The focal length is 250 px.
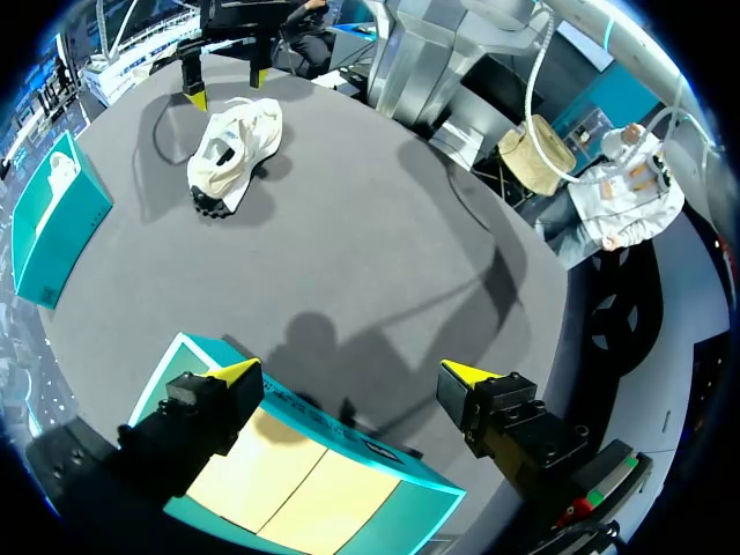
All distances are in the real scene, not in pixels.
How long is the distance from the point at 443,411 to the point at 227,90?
2.993 feet

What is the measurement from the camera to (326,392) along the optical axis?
1.068ft

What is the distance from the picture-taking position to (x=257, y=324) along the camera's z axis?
33.0 cm

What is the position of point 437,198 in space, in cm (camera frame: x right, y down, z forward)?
(15.8, -16.6, 48.2)

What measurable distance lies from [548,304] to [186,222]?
81.7cm

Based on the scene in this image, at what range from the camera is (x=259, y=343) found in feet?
1.06

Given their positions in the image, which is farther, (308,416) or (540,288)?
(540,288)

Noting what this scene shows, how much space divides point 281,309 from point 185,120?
1.803 ft

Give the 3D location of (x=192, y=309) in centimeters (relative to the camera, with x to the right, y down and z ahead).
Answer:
(-26.1, 4.9, 30.8)

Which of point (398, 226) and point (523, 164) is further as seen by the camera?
point (523, 164)

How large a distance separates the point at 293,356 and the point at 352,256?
0.18m

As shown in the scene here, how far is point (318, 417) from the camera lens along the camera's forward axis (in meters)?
0.25

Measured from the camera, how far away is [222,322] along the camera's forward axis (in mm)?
316

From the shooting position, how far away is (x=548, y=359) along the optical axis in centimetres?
44.9

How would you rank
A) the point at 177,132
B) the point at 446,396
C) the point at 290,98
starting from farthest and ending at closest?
the point at 290,98 > the point at 177,132 > the point at 446,396

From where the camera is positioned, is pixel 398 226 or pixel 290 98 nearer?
pixel 398 226

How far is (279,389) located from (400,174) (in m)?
0.45

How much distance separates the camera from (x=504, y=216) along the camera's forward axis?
0.53 meters

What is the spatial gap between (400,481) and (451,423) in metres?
0.14

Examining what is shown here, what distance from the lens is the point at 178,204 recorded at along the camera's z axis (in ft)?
1.13

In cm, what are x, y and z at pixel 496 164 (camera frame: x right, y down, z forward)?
(98.5, -82.8, 147.1)

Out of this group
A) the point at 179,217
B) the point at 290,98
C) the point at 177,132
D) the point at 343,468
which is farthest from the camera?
the point at 290,98

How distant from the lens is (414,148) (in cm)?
51.3
